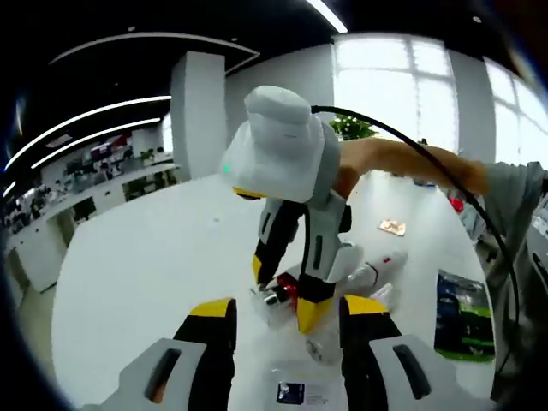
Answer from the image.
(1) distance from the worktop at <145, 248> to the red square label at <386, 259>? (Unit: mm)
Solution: Approx. 442 mm.
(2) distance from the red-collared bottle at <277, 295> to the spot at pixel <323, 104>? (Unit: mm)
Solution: Approx. 2699 mm.
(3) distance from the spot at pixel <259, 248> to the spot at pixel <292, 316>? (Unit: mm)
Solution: Approx. 87 mm.
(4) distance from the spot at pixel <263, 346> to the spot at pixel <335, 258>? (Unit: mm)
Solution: Approx. 117 mm.
